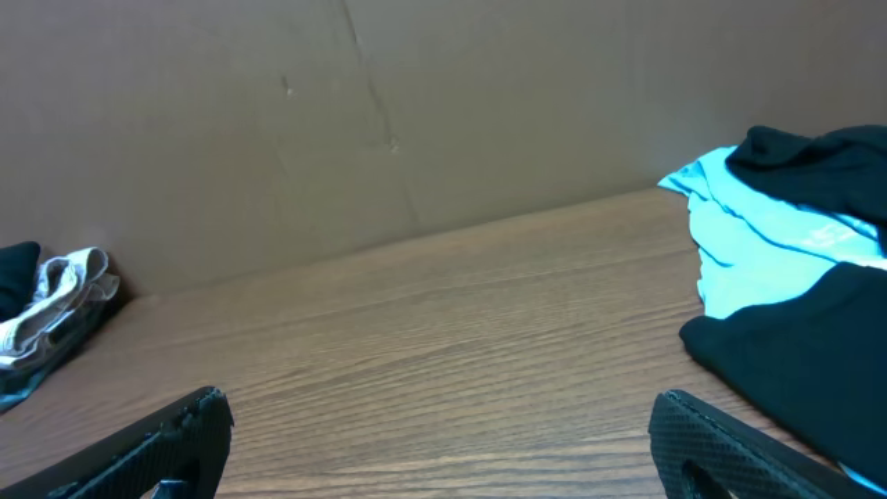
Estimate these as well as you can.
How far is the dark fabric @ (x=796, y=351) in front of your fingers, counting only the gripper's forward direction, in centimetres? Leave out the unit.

16.6

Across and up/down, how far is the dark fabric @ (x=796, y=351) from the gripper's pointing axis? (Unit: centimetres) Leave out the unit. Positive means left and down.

(-23.2, 11.1)

